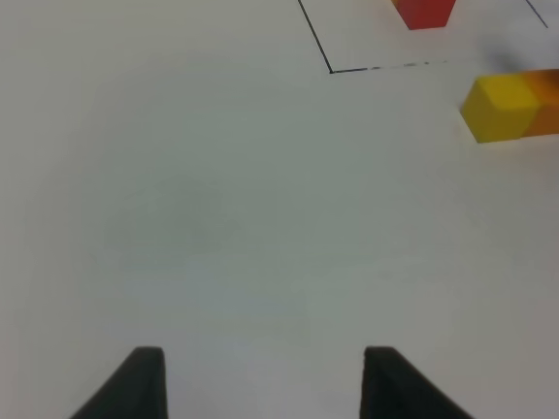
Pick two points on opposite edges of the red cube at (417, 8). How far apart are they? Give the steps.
True size: about 5.2 cm
Opposite edges: (398, 8), (451, 8)
Apparent size = 451 - 398 = 53 px
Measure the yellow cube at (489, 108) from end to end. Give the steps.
True size: about 6.4 cm
Opposite edges: (461, 111), (540, 103)
Apparent size = sqrt((540 - 461)^2 + (111 - 103)^2) = 79 px
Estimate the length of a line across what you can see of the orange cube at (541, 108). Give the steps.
True size: about 5.3 cm
Opposite edges: (539, 70), (543, 134)
Apparent size = sqrt((543 - 539)^2 + (134 - 70)^2) = 64 px
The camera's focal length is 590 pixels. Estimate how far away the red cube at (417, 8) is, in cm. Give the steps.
Distance = focal length * true size / apparent size = 590 * 5.2 / 53 = 57.9 cm
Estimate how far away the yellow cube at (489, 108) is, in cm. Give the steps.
Distance = focal length * true size / apparent size = 590 * 6.4 / 79 = 47.8 cm
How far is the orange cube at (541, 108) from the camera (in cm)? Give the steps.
Distance = focal length * true size / apparent size = 590 * 5.3 / 64 = 48.9 cm
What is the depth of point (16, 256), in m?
0.393
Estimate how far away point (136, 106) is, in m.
0.494
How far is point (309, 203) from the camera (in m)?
0.441
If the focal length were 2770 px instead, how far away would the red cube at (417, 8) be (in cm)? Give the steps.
Distance = focal length * true size / apparent size = 2770 * 5.2 / 53 = 271.8 cm
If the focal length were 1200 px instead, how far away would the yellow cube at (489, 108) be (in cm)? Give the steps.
Distance = focal length * true size / apparent size = 1200 * 6.4 / 79 = 97.2 cm
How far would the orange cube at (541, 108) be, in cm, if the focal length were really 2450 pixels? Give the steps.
Distance = focal length * true size / apparent size = 2450 * 5.3 / 64 = 202.9 cm
